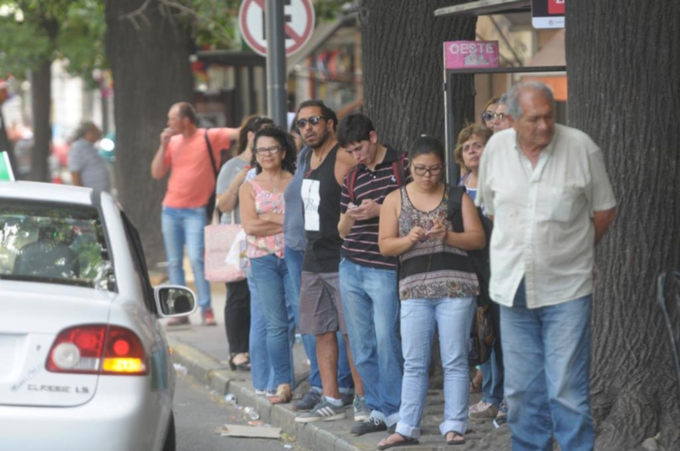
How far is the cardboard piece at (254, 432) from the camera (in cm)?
1720.3
